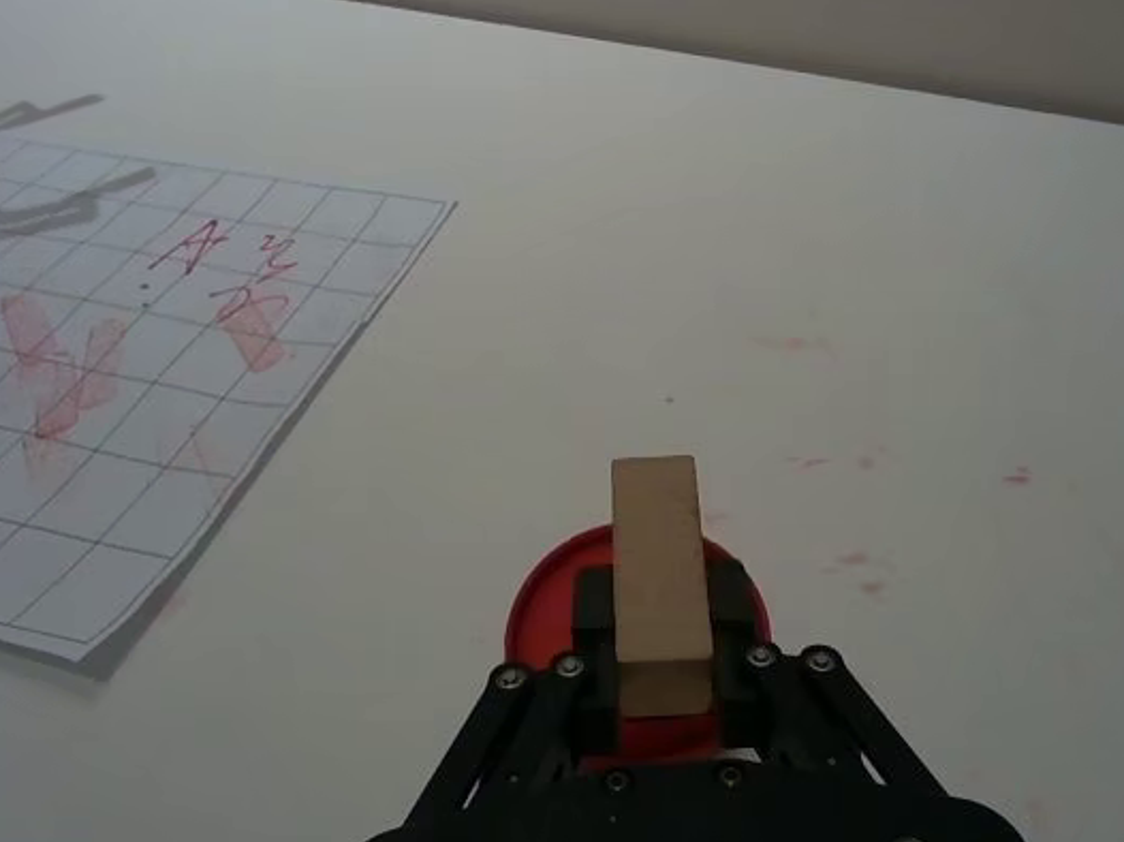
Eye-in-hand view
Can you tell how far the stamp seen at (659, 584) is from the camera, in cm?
About 16.1 centimeters

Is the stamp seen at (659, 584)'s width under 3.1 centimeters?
Yes

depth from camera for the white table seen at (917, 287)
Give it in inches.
About 12.1 inches

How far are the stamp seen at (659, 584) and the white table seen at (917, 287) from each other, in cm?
About 18.9 centimeters

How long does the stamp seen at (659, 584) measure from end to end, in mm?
About 50 millimeters

